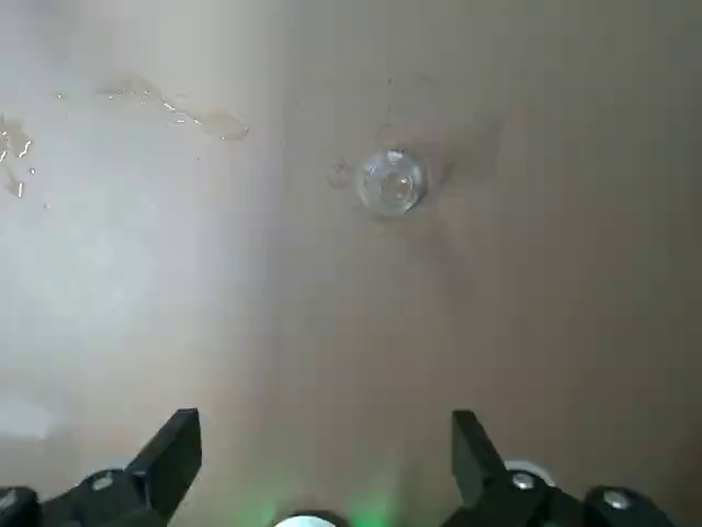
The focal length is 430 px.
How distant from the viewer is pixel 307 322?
623 mm

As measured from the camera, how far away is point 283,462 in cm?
67.7

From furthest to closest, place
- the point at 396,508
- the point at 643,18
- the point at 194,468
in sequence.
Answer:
the point at 396,508, the point at 643,18, the point at 194,468

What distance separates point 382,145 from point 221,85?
0.227m

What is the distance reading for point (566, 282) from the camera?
59.6 centimetres

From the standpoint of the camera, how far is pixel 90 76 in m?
0.561

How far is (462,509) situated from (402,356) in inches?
22.13

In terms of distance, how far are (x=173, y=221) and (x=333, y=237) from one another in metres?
0.228

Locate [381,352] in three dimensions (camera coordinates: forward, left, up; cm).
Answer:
(63.0, -4.2, -13.0)

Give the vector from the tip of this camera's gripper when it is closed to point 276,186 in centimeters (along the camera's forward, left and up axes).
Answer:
(42.7, 9.5, 16.3)

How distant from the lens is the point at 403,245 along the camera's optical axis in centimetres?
59.4

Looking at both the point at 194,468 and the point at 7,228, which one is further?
the point at 7,228

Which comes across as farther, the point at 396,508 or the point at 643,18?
the point at 396,508

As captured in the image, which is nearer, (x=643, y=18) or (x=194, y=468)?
(x=194, y=468)

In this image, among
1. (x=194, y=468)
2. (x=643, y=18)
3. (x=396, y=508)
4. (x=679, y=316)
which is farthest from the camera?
(x=396, y=508)

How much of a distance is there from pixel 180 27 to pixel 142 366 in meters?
0.484

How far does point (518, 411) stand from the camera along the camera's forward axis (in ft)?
2.105

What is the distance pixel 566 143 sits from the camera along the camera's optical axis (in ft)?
1.823

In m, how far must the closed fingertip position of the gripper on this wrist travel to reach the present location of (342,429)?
0.544

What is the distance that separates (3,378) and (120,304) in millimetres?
237

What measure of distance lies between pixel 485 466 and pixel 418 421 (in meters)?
0.583

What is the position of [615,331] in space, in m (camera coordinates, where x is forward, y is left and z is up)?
(0.609, -0.380, -0.095)

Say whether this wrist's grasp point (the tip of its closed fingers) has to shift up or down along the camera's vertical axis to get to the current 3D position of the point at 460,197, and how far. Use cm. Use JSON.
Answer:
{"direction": "up", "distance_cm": 14.7}

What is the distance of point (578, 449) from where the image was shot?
0.652 m

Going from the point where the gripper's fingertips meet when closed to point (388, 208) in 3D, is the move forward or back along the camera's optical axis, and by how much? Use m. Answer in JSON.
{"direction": "forward", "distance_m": 0.427}

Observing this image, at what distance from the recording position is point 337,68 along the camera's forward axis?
1.795ft

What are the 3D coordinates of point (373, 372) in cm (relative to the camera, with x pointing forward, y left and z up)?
(63.7, -3.1, -16.1)
